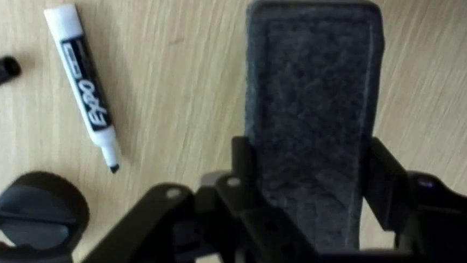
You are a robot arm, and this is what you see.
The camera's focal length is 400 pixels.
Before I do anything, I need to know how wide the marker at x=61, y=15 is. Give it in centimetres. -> 1.7 cm.
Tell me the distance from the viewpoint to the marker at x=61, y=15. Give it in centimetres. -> 24.0 cm.
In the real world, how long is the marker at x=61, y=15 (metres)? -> 0.116 m.
